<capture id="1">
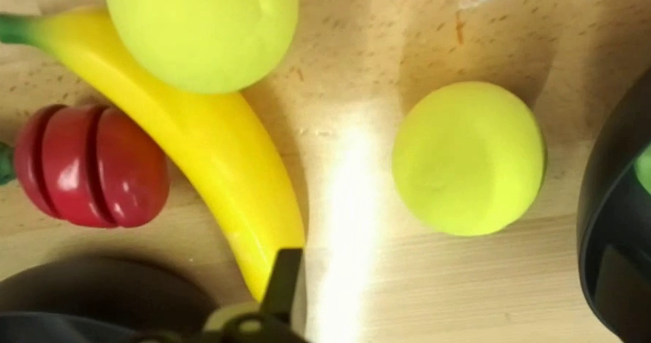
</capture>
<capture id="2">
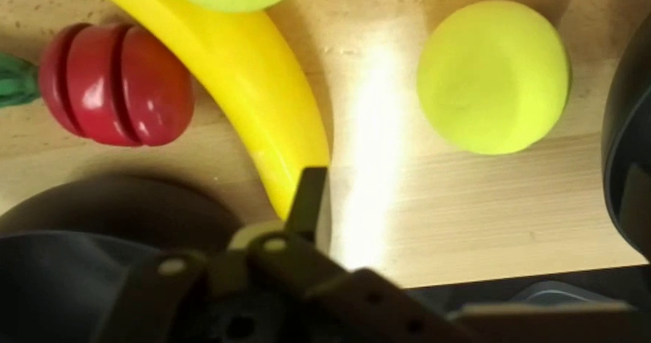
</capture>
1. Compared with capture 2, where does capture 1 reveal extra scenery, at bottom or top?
top
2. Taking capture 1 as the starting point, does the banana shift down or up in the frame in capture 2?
up
